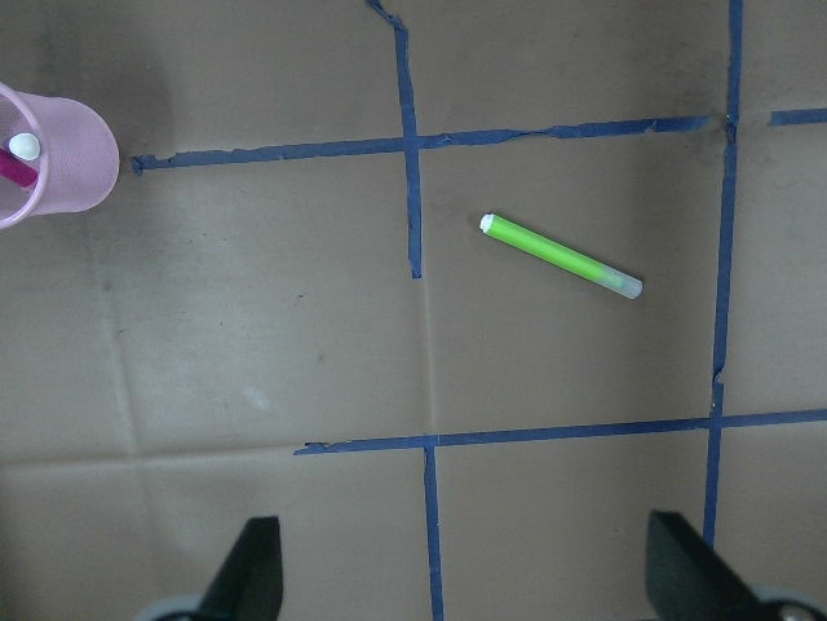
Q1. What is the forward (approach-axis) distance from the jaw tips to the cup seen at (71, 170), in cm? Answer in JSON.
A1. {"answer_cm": 23.2}

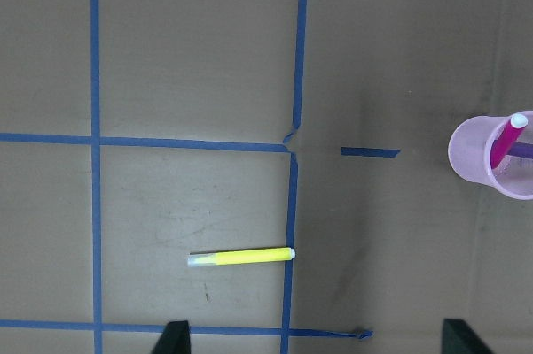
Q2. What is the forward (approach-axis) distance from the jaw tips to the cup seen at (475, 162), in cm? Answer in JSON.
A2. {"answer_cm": 28.5}

